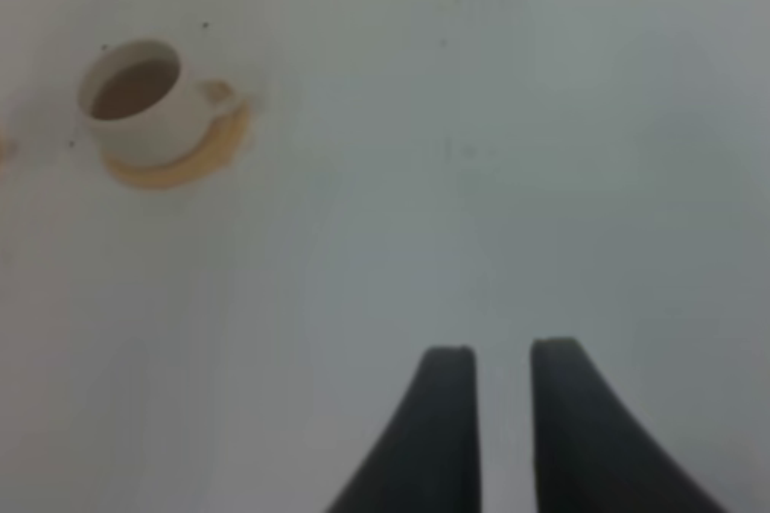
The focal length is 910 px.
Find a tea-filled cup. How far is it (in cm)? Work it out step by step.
Position in the image: (142, 101)
Edge pixels: (103, 55), (195, 147)
Span in the image = sqrt((195 - 103)**2 + (147 - 55)**2) = 130 px
Actual span ~ 6.6 cm
Depth = focal length * actual span / span in the image = 910 * 6.6 / 130 = 46.2 cm
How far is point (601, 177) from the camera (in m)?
0.437
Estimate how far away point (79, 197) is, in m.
0.467
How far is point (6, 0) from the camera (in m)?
0.568
